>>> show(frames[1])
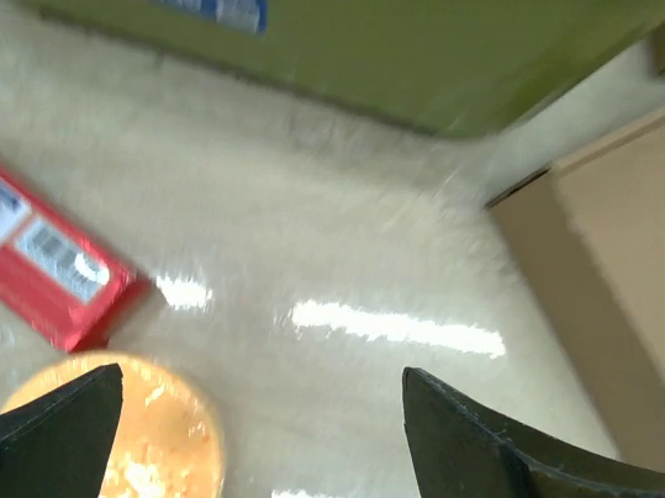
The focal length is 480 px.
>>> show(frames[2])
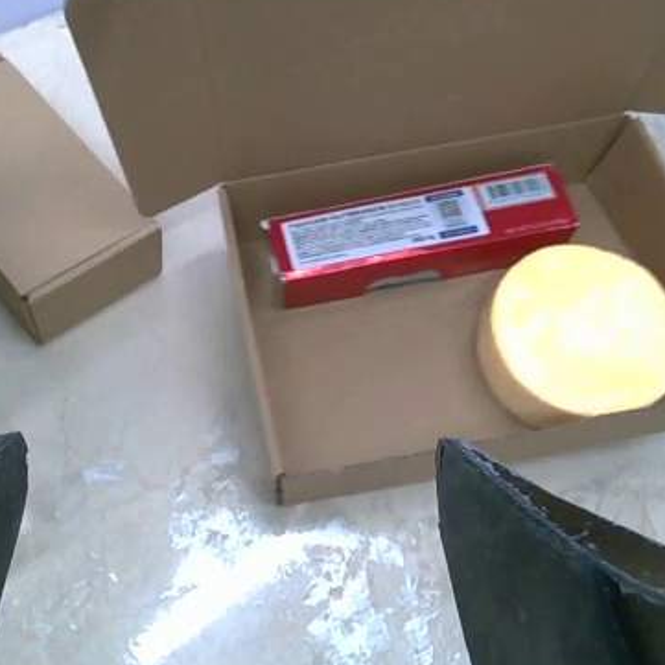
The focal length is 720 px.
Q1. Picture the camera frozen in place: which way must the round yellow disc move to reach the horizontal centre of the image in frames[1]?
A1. Right.

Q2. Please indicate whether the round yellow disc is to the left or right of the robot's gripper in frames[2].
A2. Right.

